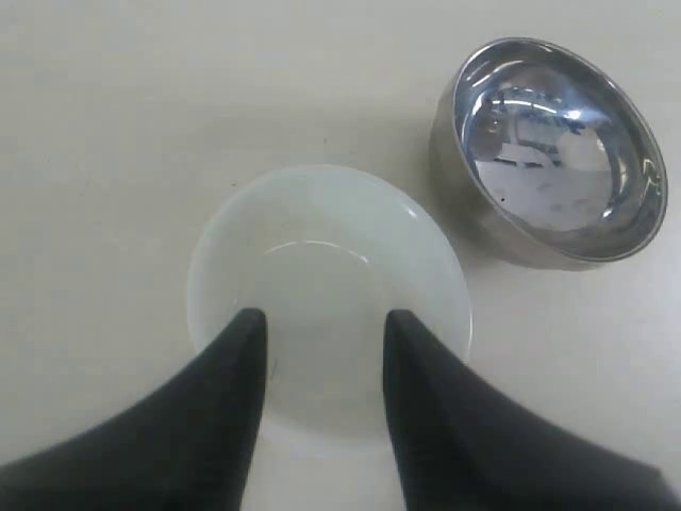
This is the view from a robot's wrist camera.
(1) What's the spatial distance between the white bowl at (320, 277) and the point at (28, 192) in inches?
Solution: 5.9 in
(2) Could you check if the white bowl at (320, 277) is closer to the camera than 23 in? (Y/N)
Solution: Y
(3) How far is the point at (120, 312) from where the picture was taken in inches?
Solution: 9.8 in
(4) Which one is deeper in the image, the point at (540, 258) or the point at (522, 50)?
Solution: the point at (522, 50)
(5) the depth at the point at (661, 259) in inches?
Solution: 14.3 in
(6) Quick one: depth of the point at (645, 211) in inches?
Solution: 11.7 in
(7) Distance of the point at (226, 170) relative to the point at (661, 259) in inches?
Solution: 11.7 in
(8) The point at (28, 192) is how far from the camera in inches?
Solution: 10.2 in
